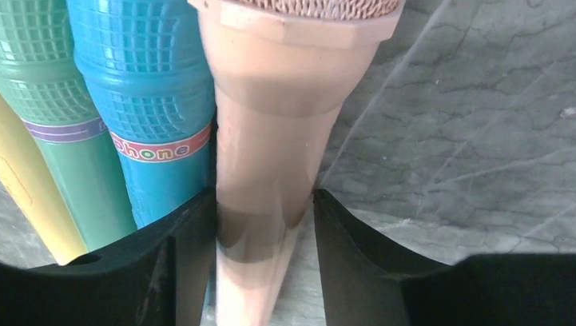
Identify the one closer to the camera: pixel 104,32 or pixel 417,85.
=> pixel 104,32
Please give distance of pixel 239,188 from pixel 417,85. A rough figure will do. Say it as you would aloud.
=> seven centimetres
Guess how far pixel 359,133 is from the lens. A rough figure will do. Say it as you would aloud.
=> thirteen centimetres
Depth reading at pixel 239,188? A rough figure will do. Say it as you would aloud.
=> twelve centimetres
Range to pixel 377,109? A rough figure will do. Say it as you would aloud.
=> twelve centimetres
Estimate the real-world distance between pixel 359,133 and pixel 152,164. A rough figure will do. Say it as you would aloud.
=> seven centimetres
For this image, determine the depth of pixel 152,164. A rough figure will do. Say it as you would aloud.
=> twelve centimetres
